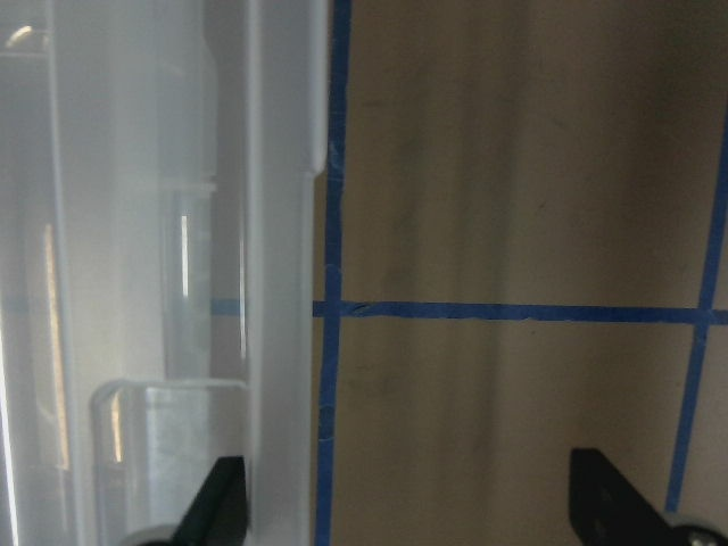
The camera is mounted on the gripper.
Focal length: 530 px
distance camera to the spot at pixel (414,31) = 11.5 inches
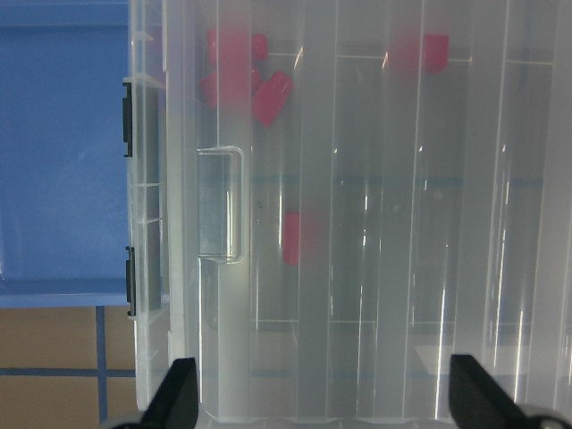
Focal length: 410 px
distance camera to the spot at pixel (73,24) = 17.5 inches
